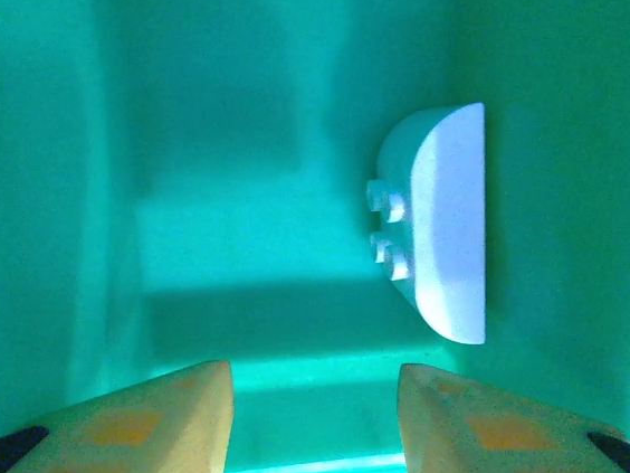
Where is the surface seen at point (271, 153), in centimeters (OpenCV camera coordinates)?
(-1.2, -2.2, 11.8)

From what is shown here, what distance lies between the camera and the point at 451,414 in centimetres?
6.8

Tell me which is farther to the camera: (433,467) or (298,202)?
(298,202)

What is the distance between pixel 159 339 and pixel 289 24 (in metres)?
0.096

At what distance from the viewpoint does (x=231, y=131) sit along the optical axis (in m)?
0.114

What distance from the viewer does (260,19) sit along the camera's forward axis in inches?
4.23

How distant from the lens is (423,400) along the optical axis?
0.243 ft

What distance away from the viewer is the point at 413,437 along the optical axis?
0.081 metres

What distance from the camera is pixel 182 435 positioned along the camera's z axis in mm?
62

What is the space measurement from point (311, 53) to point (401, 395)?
0.085 metres

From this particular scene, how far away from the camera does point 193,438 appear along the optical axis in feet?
0.220

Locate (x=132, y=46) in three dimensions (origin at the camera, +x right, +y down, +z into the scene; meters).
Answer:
(-0.046, -0.048, 0.106)

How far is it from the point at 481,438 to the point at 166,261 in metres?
0.092

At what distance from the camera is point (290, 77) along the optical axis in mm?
112

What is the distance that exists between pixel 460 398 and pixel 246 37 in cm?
9.4

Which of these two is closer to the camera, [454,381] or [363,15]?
[454,381]

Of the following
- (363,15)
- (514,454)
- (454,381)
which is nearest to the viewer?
(514,454)
